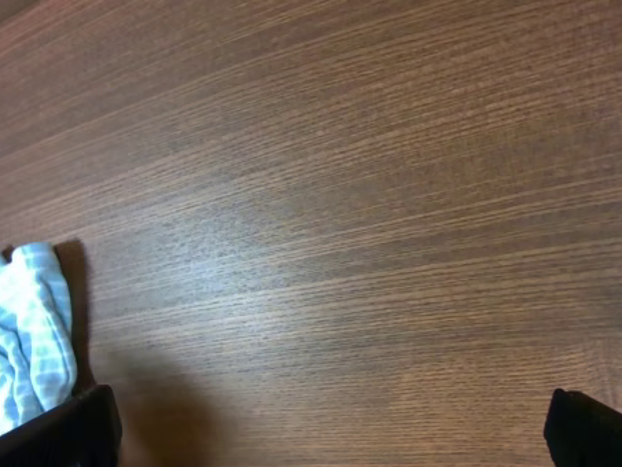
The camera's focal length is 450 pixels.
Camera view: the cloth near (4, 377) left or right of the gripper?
left
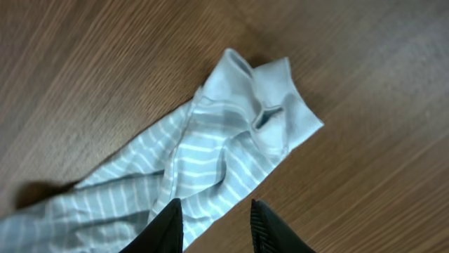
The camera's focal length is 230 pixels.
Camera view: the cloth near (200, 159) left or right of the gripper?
left
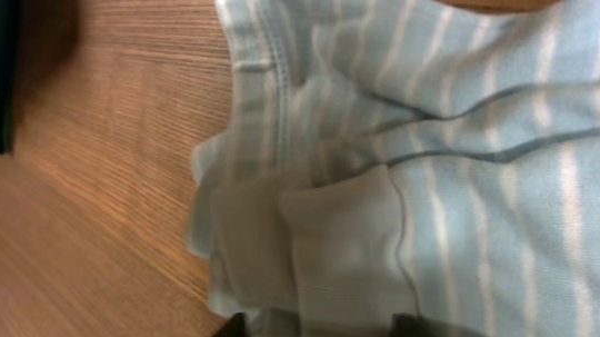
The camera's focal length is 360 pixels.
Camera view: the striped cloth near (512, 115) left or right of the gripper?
right
